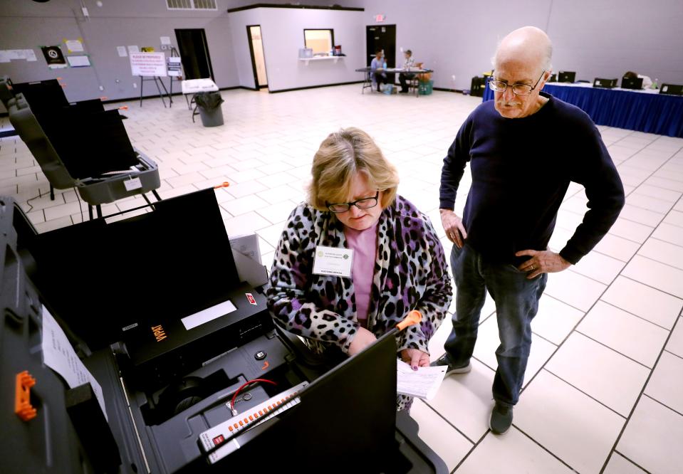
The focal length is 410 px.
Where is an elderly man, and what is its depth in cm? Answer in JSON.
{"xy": [518, 206], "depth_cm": 132.9}
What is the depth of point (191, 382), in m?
1.086
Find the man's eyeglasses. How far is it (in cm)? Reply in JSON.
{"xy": [515, 87], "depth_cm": 121.9}
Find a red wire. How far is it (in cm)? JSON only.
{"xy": [245, 385], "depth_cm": 102.0}
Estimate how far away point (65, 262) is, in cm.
100.2
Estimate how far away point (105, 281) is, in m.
1.072
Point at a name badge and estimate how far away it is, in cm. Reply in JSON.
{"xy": [332, 261], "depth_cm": 116.1}
